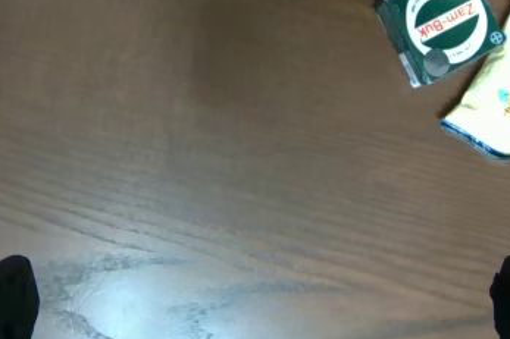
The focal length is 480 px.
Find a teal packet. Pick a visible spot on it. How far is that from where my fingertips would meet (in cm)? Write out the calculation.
Where the fingertips would meet: at (255, 284), depth ≈ 9.5 cm
Teal packet: at (435, 13), depth ≈ 30.4 cm
Forward = object depth - fingertip depth = 30.4 - 9.5 = 20.9 cm
Right of the fingertips ≈ 11.3 cm
Down from the fingertips ≈ -9.9 cm
Total distance = √(forward² + right² + down²) = √(20.9² + 11.3² + (-9.9)²) = 25.7 cm
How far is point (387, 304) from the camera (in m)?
0.315
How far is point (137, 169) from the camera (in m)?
0.300
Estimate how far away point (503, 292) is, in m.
0.091
